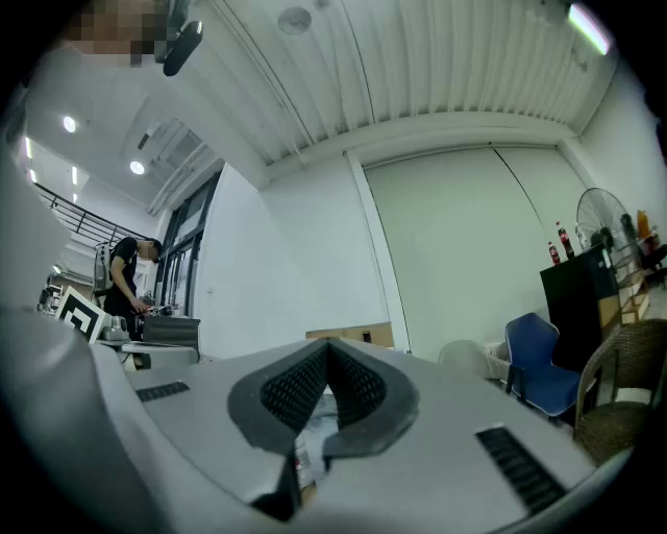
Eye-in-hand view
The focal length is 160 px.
1 metre — is pixel 281,277 closer than that to the camera? no
Find how much deeper pixel 228,257 is than pixel 446,237 in this image. That's about 0.53 metres.
Measured from the camera, is pixel 275,285 farther than pixel 291,336? yes
I'd like to know the distance between pixel 291,336 and pixel 275,285. roughly 0.45 metres
Under 3 metres from the camera, pixel 260,245? yes
Let me know the depth of pixel 212,277. About 1.67 metres from the camera.
